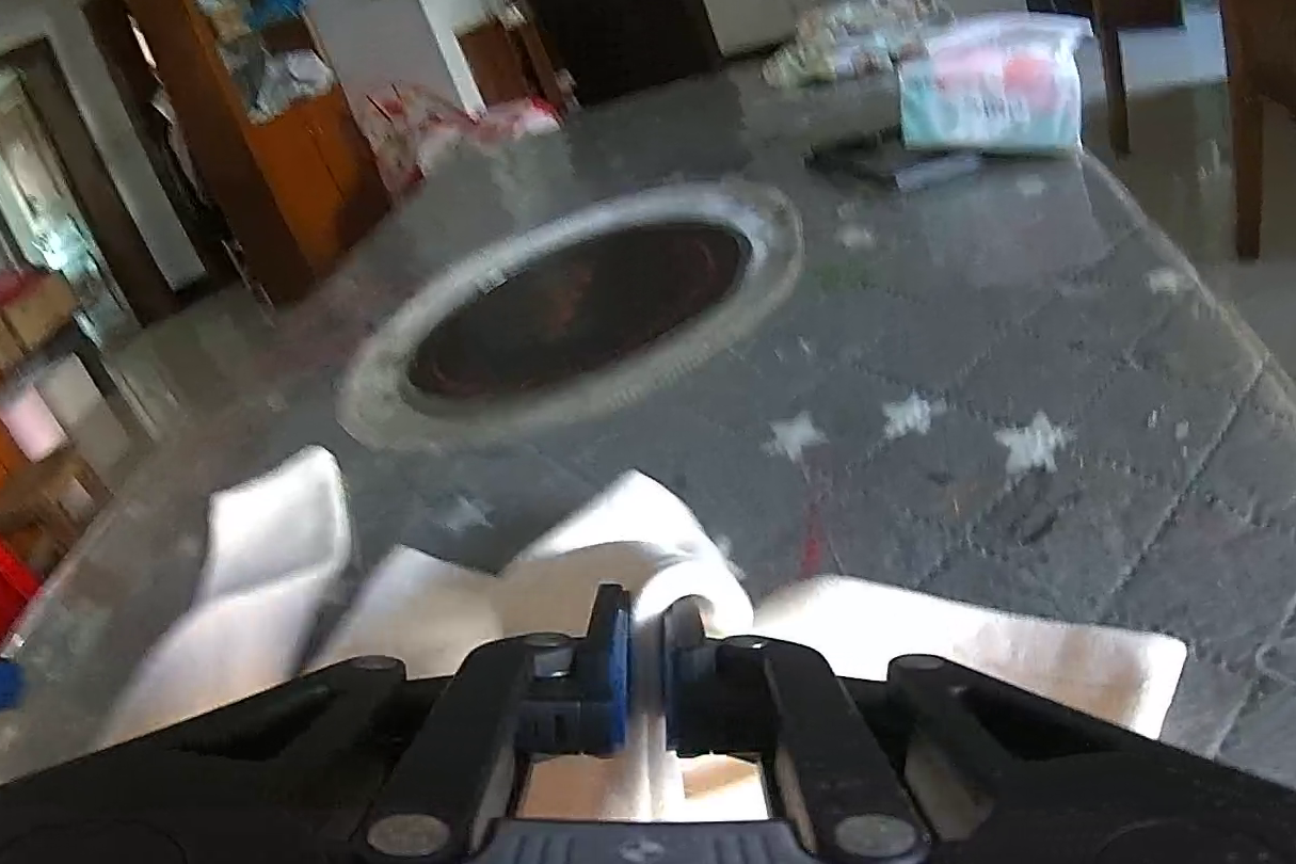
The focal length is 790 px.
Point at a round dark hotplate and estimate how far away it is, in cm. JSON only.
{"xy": [596, 302], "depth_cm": 48.5}
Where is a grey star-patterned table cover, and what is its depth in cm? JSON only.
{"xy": [1000, 398], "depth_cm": 27.9}
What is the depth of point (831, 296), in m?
0.385
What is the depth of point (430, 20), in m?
3.369
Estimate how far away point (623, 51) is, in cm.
420.8
